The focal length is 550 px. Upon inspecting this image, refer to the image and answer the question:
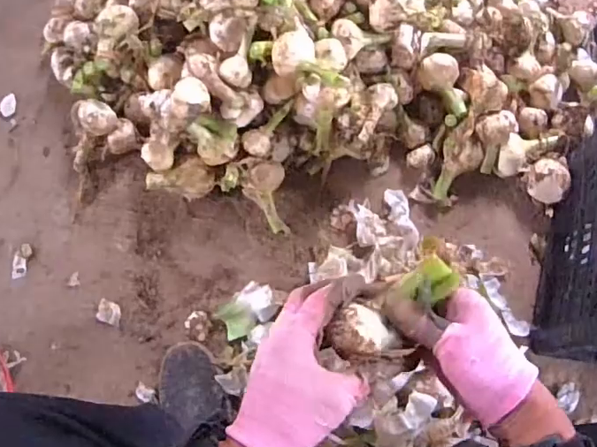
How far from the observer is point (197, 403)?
680mm

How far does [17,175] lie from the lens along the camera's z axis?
80.7cm

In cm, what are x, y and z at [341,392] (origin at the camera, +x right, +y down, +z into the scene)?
(2.7, 11.3, 35.1)

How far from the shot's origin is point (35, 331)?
740 millimetres

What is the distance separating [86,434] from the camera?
365 millimetres

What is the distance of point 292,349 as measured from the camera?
356 millimetres

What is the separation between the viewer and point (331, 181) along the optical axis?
778 mm

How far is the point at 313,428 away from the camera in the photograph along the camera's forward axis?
34.0cm

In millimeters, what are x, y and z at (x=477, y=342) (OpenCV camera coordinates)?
(121, 83, 352)

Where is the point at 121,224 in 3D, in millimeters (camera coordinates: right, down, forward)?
(-262, 4, 777)

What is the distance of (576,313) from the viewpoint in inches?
23.36

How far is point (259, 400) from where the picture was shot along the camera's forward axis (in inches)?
13.69
